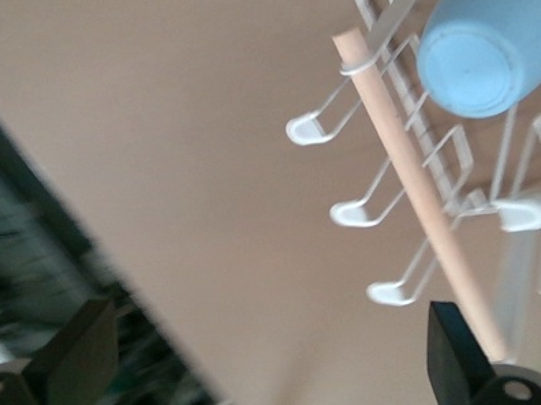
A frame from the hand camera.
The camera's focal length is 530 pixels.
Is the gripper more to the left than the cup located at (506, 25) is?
Yep
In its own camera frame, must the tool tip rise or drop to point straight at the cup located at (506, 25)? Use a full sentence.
In my own camera frame, to point at the cup located at (506, 25) I have to go up.
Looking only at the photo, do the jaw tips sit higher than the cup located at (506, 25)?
Nope.
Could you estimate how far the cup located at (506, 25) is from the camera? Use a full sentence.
The image puts the cup located at (506, 25) at a depth of 9.2 in.
